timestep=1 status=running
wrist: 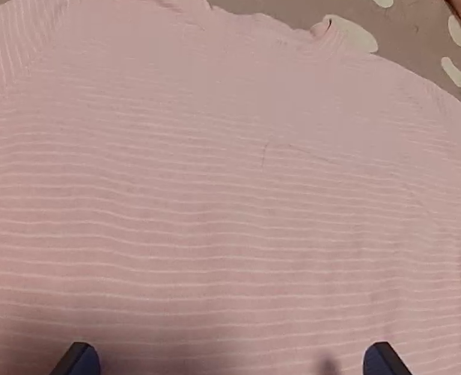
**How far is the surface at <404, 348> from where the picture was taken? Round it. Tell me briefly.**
Approximately 14 centimeters.

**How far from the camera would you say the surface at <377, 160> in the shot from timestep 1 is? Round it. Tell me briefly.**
21 centimeters from the camera.

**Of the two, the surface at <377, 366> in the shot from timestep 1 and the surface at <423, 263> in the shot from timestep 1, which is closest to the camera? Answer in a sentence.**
The surface at <377, 366> in the shot from timestep 1 sits closer.

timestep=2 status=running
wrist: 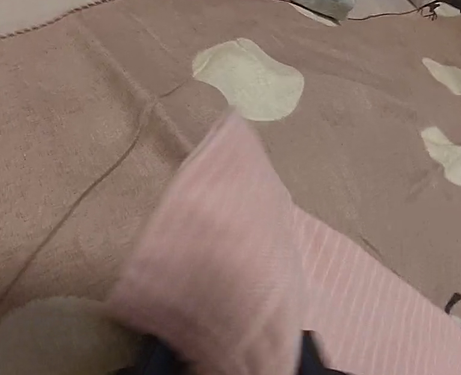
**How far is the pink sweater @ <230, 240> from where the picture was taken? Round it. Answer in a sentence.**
I'd estimate 11 centimeters.

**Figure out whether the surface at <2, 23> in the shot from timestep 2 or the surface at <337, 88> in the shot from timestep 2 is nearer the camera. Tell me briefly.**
the surface at <2, 23> in the shot from timestep 2

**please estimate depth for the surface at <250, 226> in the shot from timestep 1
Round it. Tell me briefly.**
Depth: 16 centimeters.

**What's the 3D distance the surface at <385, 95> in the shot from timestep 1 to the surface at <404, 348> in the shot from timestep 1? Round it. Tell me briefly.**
Somewhere around 20 centimeters.

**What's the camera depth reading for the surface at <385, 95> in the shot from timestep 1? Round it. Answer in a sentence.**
Its depth is about 27 centimeters.

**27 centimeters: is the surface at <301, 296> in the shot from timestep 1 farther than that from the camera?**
Nope

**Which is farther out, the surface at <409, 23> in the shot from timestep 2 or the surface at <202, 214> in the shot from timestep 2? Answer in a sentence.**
The surface at <409, 23> in the shot from timestep 2 sits farther back.

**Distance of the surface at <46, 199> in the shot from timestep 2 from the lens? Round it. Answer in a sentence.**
The camera is 12 centimeters from the surface at <46, 199> in the shot from timestep 2.

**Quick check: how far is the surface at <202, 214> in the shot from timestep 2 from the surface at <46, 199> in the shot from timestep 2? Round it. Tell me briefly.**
Looks like 6 centimeters.

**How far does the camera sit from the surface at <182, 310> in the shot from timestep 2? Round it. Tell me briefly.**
About 10 centimeters from the camera.

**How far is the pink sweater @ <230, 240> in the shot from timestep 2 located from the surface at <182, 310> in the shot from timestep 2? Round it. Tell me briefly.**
Just about 3 centimeters.

